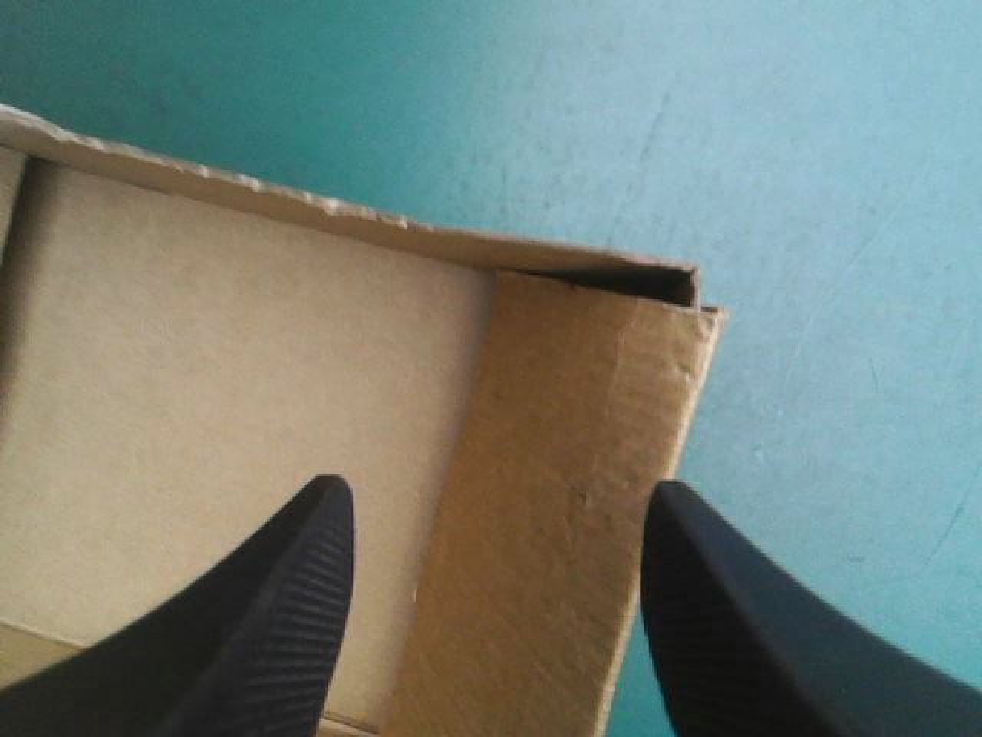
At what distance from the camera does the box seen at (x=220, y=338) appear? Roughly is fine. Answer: about 269 mm
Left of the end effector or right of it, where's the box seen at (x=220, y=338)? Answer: left
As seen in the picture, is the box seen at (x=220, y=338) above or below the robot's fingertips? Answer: above
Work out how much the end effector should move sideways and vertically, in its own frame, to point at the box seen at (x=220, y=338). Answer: left 97 mm, down 24 mm
